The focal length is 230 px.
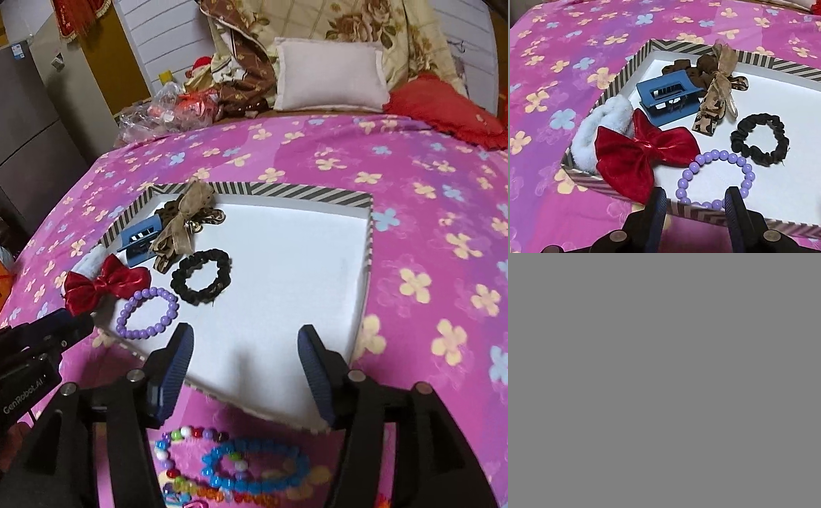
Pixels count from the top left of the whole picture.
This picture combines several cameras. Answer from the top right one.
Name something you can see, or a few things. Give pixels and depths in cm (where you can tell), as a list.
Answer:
- red bow [640, 152]: 18.2 cm
- brown ribbon bow [717, 93]: 23.4 cm
- purple bead bracelet [714, 152]
- black scrunchie [738, 138]: 22.1 cm

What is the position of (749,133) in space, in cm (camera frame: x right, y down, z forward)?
(9.1, 0.8, 23.5)

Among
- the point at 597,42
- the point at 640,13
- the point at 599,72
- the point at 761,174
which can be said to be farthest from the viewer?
the point at 640,13

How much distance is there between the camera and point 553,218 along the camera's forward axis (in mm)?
186

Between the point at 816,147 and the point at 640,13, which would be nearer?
the point at 816,147

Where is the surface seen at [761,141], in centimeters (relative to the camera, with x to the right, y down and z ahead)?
(10.2, 1.6, 22.6)

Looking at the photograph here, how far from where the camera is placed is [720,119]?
251 mm

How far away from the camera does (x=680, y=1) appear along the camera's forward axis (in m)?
0.563

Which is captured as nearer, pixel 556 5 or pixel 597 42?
pixel 597 42

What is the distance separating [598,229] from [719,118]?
16.2 cm

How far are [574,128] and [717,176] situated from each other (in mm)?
176

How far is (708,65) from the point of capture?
270 mm

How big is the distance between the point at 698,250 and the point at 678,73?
0.193 meters

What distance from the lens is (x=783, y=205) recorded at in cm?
17.6

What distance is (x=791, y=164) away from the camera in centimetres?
20.5

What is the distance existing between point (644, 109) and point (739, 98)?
118mm

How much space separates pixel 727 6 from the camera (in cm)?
51.9

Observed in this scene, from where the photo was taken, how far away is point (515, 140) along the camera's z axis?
256 millimetres
